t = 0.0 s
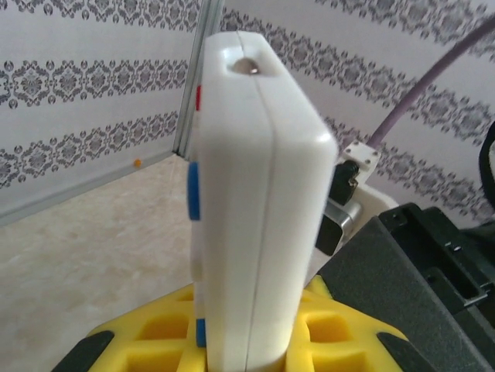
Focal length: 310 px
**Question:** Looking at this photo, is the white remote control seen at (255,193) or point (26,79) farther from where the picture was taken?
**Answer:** Point (26,79)

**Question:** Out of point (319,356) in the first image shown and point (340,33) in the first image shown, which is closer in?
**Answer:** Point (319,356) in the first image shown

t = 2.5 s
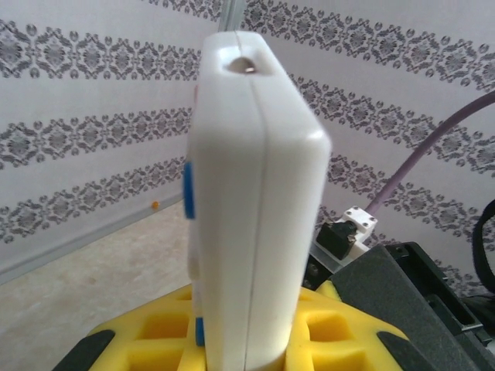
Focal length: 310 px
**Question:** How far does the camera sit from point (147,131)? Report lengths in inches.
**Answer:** Approx. 26.3 in

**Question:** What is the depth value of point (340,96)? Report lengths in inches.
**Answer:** Approx. 25.5 in

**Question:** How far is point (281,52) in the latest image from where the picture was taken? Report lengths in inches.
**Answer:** Approx. 27.0 in

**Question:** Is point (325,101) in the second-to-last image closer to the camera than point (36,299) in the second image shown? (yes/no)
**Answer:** No

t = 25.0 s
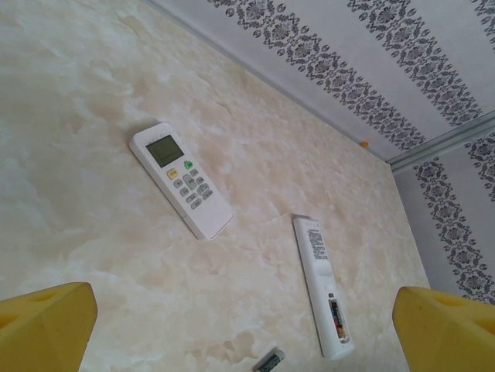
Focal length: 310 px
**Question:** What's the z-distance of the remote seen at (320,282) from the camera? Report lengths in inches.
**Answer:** Approx. 15.7 in

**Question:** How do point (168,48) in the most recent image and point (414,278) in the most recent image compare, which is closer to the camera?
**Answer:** Point (168,48) in the most recent image

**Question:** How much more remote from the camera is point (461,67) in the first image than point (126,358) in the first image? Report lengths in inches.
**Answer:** Approx. 19.0 in

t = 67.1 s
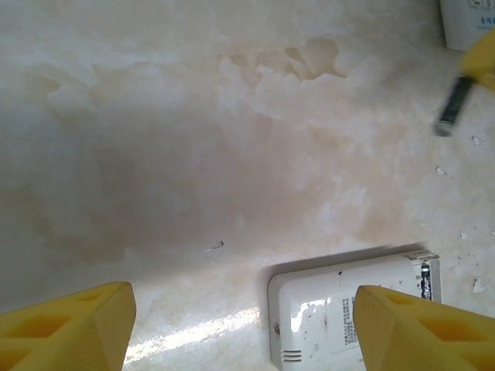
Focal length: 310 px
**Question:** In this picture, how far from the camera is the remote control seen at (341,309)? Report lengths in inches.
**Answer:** Approx. 6.5 in

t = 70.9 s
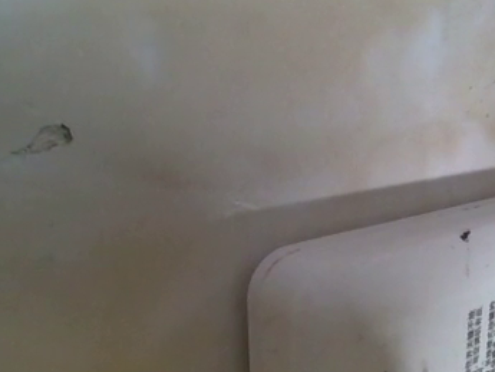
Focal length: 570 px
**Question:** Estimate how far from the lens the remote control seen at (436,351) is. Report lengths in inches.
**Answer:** Approx. 3.8 in

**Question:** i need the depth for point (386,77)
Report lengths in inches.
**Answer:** Approx. 4.0 in

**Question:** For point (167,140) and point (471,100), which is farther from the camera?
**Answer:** Point (471,100)

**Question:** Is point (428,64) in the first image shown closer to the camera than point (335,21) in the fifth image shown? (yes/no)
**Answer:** No

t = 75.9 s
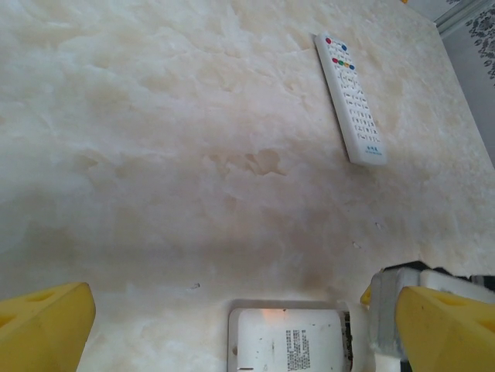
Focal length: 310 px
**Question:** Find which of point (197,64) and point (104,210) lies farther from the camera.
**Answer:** Point (197,64)

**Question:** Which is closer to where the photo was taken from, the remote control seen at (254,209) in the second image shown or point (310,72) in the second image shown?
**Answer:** The remote control seen at (254,209) in the second image shown

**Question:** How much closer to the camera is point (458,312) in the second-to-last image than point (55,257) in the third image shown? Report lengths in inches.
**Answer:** 5.0 in

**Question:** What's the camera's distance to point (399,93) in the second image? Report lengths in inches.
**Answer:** Approx. 23.2 in

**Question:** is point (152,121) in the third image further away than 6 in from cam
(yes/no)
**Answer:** Yes

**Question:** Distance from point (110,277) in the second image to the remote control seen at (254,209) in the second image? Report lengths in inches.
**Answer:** Approx. 22.2 in

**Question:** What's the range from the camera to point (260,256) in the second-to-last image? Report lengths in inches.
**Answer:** Approx. 3.8 in

